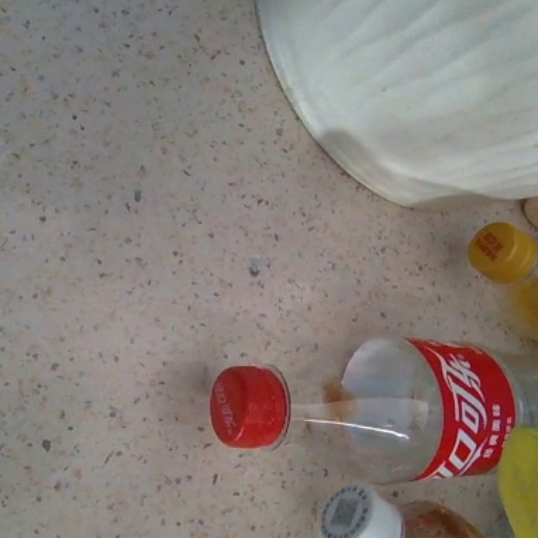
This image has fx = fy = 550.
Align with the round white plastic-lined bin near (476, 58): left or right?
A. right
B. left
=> A
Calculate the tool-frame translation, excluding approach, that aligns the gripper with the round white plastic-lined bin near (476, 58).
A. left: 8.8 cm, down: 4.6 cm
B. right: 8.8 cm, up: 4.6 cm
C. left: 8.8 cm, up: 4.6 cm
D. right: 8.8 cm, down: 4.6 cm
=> B
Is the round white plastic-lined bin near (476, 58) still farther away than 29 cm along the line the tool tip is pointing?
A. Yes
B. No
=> B
